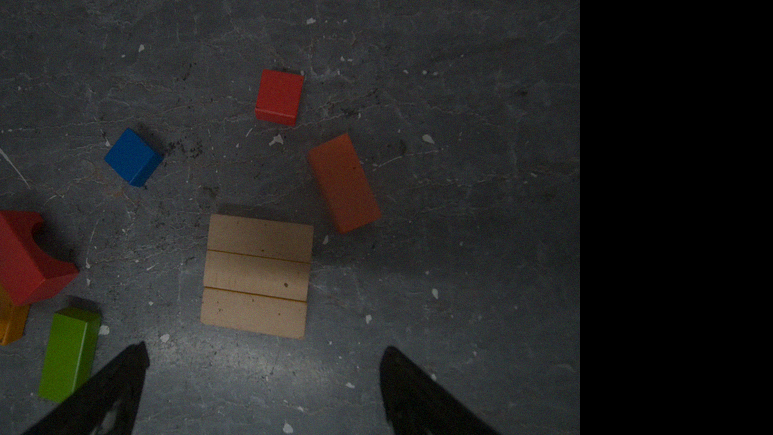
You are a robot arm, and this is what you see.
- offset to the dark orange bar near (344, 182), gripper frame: Right 0.06m, up 0.03m and forward 0.10m.
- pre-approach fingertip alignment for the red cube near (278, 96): Right 0.01m and up 0.08m.
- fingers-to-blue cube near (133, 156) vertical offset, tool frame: Up 0.04m.
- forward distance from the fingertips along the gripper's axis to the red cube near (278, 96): 0.13m.
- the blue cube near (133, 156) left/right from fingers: Left 0.09m.
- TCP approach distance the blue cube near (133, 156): 0.12m.
